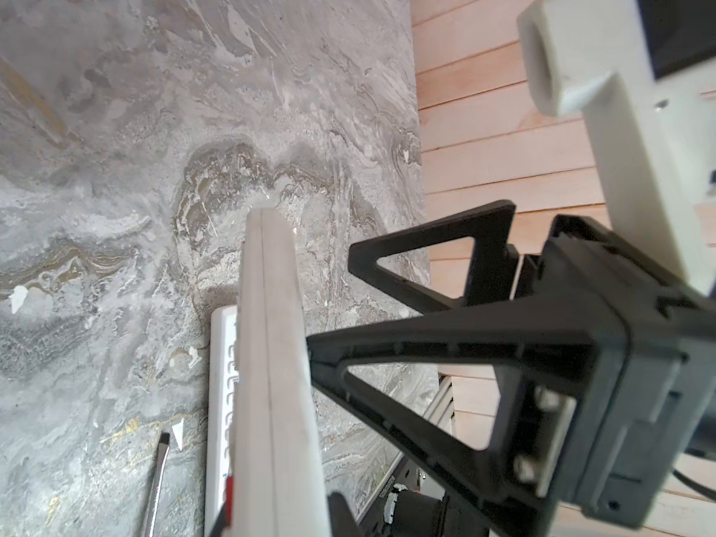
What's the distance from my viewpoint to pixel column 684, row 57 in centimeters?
12.1

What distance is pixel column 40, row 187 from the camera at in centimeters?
18.4

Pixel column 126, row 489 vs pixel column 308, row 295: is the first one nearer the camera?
Yes

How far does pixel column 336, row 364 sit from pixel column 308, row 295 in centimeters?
27.4

